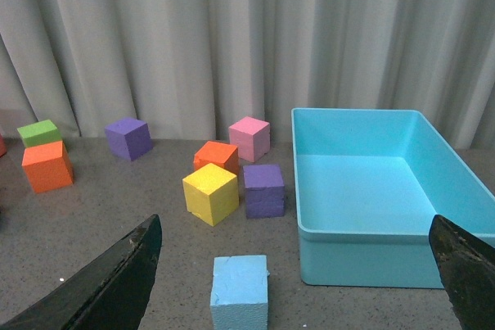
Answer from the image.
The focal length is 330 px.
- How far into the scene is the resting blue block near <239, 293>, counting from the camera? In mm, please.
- 326 mm.
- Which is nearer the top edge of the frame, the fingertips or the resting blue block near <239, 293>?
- The fingertips.
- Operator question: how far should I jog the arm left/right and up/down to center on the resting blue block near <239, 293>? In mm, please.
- 31 mm to the left and 218 mm down.
